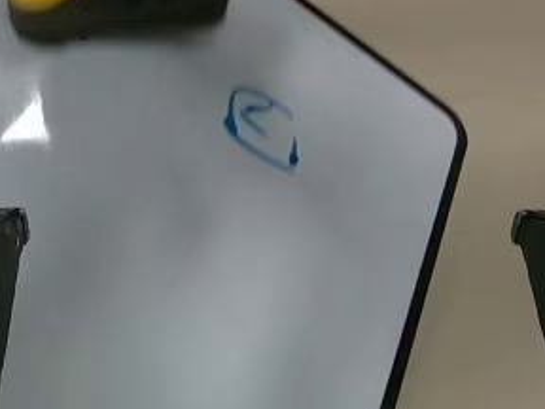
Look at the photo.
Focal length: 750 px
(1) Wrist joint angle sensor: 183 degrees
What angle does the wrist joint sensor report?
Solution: 183 degrees
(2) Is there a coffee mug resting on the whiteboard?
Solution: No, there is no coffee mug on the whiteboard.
(3) camera to point (210, 173) distance pls
Solution: about 22.6 cm
(4) Next: the blue drawing at (262, 127) or point (214, 345), which is closer to the camera?
Solution: point (214, 345)
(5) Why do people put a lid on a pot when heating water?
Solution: A lid keeps heat in, so the water boils sooner.
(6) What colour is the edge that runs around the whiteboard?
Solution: The edge of the whiteboard is black.
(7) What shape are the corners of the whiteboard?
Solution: Rounded
